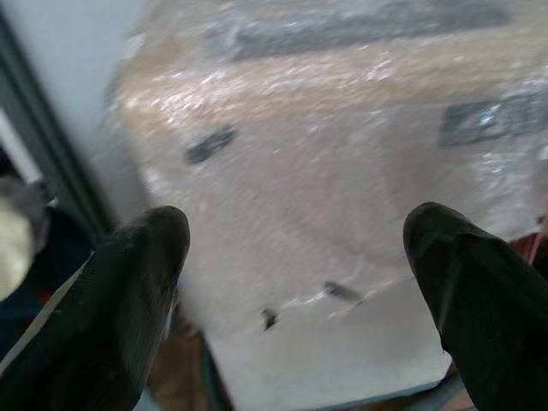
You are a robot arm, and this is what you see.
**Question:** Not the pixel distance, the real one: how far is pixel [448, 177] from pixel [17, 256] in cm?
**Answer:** 42.8 cm

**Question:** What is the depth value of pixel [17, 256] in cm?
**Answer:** About 29.7 cm.

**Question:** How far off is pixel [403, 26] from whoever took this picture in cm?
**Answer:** It's about 31.3 cm away.

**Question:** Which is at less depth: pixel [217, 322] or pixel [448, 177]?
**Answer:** Pixel [448, 177], it seems.

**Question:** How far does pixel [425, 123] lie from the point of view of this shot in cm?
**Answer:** Around 33.9 cm.

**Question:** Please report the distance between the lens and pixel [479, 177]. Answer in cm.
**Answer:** I'd estimate 38.7 cm.

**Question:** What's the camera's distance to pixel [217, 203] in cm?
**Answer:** Close to 36.0 cm.

